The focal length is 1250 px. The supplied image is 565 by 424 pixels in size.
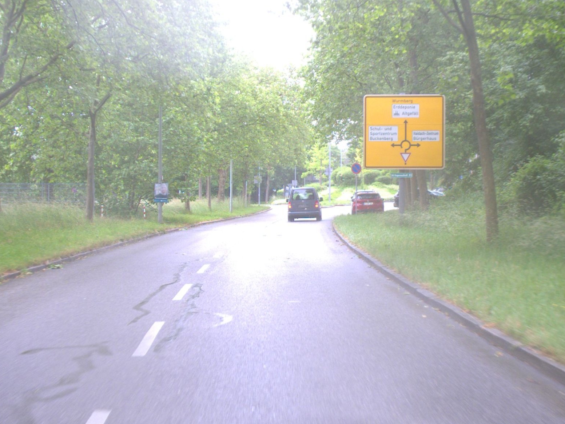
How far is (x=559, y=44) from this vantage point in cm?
3881

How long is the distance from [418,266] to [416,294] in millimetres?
3695

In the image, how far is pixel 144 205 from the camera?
61.8m

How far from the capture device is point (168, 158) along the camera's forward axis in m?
63.0

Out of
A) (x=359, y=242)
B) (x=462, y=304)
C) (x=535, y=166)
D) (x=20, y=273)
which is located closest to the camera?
(x=462, y=304)

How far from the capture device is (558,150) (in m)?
38.1

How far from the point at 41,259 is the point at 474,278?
10.2 meters

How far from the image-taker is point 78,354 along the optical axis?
480 inches

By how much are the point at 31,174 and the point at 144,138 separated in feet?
30.5

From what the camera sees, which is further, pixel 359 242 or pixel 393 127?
pixel 393 127

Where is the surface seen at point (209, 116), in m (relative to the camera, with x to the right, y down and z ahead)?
(-3.74, -4.80, 63.22)

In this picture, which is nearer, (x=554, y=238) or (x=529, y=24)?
(x=554, y=238)

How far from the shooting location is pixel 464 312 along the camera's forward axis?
51.3 feet

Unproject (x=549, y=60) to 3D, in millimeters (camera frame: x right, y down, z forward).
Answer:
(8309, -4670, 38808)

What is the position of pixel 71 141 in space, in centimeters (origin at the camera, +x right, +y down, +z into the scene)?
(-896, -299, 5301)

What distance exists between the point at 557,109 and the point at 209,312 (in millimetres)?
25550

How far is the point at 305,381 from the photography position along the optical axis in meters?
10.4

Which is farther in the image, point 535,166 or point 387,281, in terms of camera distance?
point 535,166

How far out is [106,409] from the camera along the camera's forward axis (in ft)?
29.3

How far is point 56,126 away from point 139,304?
4014 cm

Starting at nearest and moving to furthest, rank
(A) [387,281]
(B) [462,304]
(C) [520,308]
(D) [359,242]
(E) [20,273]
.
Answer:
(C) [520,308]
(B) [462,304]
(A) [387,281]
(E) [20,273]
(D) [359,242]

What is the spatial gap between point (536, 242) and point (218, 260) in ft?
24.6

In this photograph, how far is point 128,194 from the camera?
7281cm
